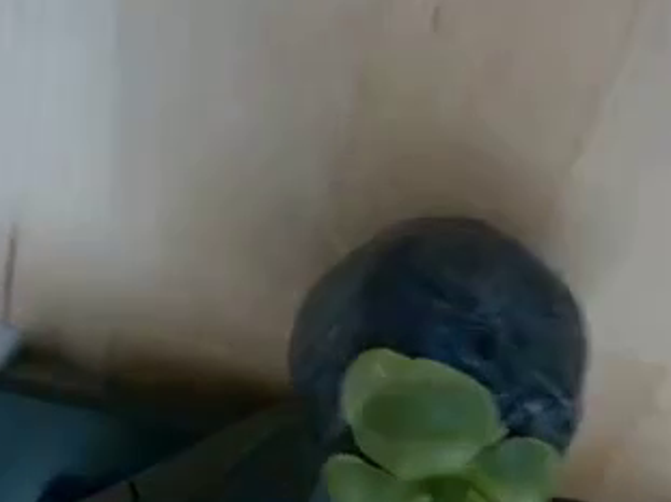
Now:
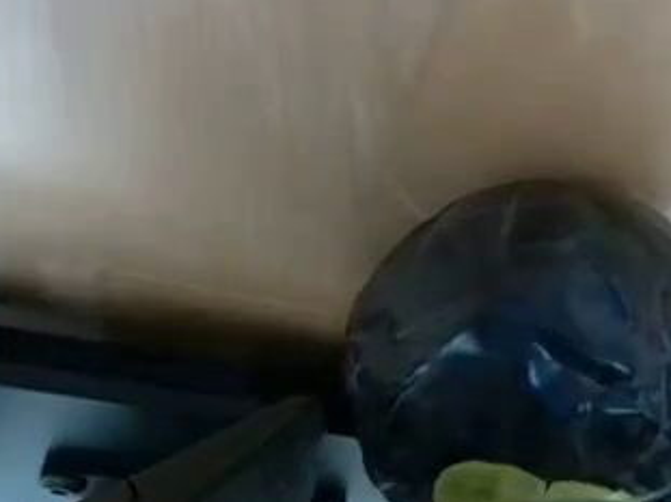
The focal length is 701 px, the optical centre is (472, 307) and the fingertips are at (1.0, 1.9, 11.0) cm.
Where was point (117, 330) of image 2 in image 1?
[116, 386]
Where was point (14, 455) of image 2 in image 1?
[19, 488]
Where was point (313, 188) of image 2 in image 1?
[271, 241]
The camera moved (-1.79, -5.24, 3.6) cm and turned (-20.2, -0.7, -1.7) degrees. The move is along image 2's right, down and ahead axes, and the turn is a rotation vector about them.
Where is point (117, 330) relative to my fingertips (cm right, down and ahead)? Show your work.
Same point in image 1: (116, 386)
Lens distortion: small
Corrected for the turn = (116, 386) rotated by (20.2, 0.7, 1.7) degrees = (119, 125)
Disparity in y = 125 - 330 = -205 px
Pixels from centre = 125 - 307 = -182 px
Depth = (focal length · move down - pixels from centre · move ahead) / disparity = (701 · (-5.24) - (-182) · 3.6) / (-205) = (-3673.24 - (-655.2)) / (-205) = -3018.04 / (-205) = 14.7 cm
Right of the camera = (x - centre x) · depth / focal length = (117 - 472) · 14.7 / 701 = -7.4 cm
Down from the camera = (y - centre y) · depth / focal length = (330 - 307) · 14.7 / 701 = 0.5 cm
From the fingertips = (right, down, depth) - fingertips = (-7.4, 0.5, 14.7) - (1.0, 1.9, 11.0) = (-8.4, -1.4, 3.7) cm
Between the fingers? no
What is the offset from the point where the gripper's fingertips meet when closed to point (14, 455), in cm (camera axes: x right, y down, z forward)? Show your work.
Same point in image 1: (19, 488)
Lens distortion: small
Corrected for the turn = (19, 488) rotated by (20.2, 0.7, 1.7) degrees = (40, 223)
Disparity in y = 223 - 455 = -232 px
Pixels from centre = 223 - 307 = -84 px
Depth = (focal length · move down - pixels from centre · move ahead) / disparity = (701 · (-5.24) - (-84) · 3.6) / (-232) = (-3673.24 - (-302.4)) / (-232) = -3370.84 / (-232) = 14.5 cm
Right of the camera = (x - centre x) · depth / focal length = (14 - 472) · 14.5 / 701 = -9.5 cm
Down from the camera = (y - centre y) · depth / focal length = (455 - 307) · 14.5 / 701 = 3.1 cm
From the fingertips = (right, down, depth) - fingertips = (-9.5, 3.1, 14.5) - (1.0, 1.9, 11.0) = (-10.5, 1.2, 3.5) cm
Between the fingers? no
